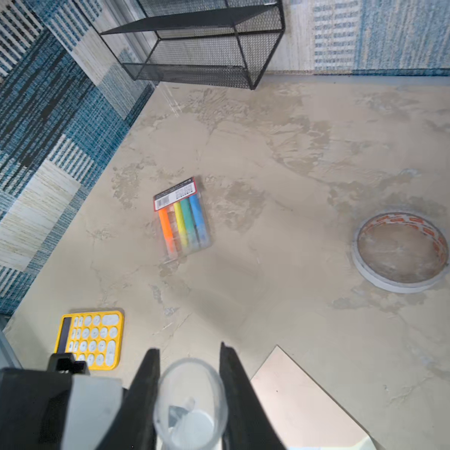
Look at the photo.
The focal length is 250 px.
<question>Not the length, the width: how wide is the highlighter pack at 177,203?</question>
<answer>8.5 cm.</answer>
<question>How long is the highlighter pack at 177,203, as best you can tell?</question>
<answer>12.9 cm.</answer>
